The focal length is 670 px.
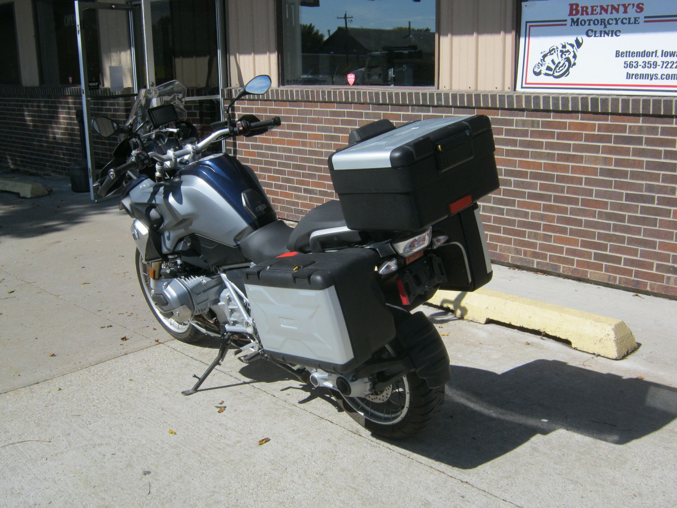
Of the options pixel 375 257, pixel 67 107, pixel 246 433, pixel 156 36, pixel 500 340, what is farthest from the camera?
pixel 67 107

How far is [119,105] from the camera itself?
1012cm

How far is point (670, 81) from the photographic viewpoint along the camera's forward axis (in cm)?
470

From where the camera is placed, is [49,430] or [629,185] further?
[629,185]

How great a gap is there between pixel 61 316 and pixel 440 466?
11.1 feet

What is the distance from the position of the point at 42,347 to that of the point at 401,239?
3.00 meters

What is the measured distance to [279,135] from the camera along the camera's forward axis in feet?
24.6

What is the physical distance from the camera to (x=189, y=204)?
3783mm

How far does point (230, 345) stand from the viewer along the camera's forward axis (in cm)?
445

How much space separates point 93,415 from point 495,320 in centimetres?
272

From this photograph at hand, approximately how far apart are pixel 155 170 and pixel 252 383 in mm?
1420

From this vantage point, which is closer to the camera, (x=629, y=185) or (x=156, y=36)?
(x=629, y=185)

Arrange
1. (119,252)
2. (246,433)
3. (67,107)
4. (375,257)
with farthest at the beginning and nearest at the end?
1. (67,107)
2. (119,252)
3. (246,433)
4. (375,257)

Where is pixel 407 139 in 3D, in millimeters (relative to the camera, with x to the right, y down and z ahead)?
(282, -470, 2746)

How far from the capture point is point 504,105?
5492 mm

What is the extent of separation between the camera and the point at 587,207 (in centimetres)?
521

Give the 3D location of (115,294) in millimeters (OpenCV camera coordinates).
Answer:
(-1902, 341, 5688)

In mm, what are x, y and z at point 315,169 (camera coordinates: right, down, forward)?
(-253, -915, 7203)

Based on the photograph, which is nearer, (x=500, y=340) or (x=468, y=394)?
(x=468, y=394)

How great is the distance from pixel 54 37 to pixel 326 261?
10.5m

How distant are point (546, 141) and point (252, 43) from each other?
3903 mm

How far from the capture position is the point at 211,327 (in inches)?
164

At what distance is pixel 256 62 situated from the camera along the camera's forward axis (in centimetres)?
775
